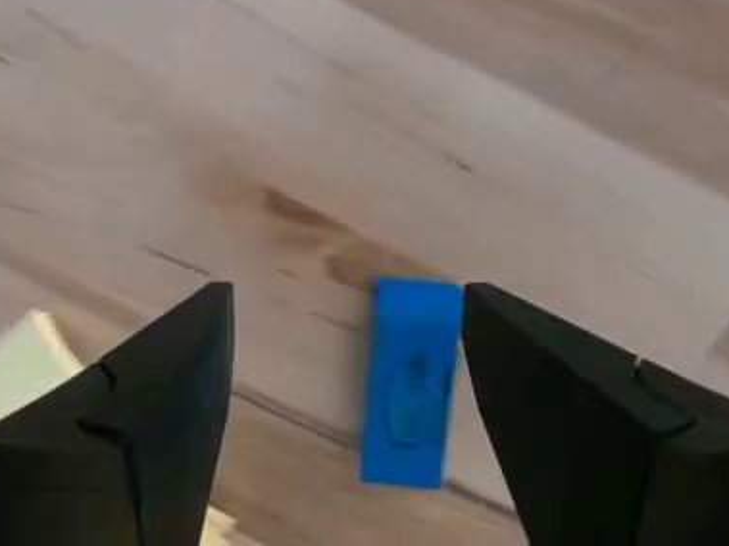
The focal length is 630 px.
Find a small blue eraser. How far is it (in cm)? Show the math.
Location: (416, 308)
Endpoints: (403, 484), (420, 281)
Size in pixels = √((420 − 403)² + (484 − 281)²) = 204 px
True size ≈ 5.0 cm
Distance from the camera = focal length × true size ÷ size in pixels = 630 × 5.0 ÷ 204 = 15.4 cm
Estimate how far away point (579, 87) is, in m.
0.13
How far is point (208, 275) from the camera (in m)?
0.15
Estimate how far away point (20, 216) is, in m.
0.15
